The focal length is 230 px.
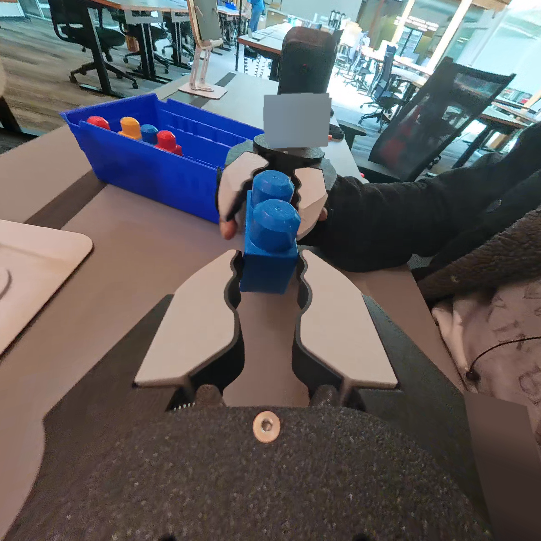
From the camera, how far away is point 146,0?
2.625 metres

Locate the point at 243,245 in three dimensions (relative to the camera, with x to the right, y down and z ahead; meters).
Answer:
(-0.045, -0.042, 0.374)

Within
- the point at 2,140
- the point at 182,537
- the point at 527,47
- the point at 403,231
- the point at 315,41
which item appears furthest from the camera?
the point at 527,47

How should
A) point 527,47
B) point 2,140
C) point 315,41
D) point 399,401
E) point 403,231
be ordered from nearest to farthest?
point 399,401 < point 315,41 < point 403,231 < point 2,140 < point 527,47

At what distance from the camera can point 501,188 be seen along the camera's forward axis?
0.298 m

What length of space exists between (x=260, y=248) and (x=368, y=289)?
0.290 metres

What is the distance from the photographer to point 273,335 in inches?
10.99

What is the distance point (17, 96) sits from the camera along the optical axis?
210.5cm

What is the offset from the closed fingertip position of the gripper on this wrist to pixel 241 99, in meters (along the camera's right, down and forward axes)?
(-0.128, -0.737, 0.849)

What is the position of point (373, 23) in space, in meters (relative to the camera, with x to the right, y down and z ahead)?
(2.227, -5.346, 4.907)

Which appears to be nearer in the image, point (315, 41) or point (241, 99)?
point (315, 41)

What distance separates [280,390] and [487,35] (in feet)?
25.290

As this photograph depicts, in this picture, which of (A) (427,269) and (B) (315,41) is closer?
(B) (315,41)

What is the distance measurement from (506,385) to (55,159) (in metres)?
0.757

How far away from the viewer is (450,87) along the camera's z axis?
921 mm

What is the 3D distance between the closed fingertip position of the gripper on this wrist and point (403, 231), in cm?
31.5

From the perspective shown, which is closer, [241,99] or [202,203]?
[202,203]

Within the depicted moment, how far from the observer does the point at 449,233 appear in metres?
0.360

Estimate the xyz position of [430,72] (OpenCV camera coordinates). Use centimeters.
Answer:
(303.9, -376.7, 431.3)

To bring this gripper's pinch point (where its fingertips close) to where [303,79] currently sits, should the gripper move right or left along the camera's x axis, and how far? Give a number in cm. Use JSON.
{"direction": "right", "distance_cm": 3.0}

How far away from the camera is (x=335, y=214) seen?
0.340m

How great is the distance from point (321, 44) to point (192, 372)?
0.242 meters

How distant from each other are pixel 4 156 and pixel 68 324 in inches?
15.65

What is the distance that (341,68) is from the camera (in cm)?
496.5

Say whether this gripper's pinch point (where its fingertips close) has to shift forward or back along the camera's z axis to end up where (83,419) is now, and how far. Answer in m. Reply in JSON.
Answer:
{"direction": "back", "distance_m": 0.091}

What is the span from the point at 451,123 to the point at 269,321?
1.090 metres

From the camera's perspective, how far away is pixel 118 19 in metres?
2.248
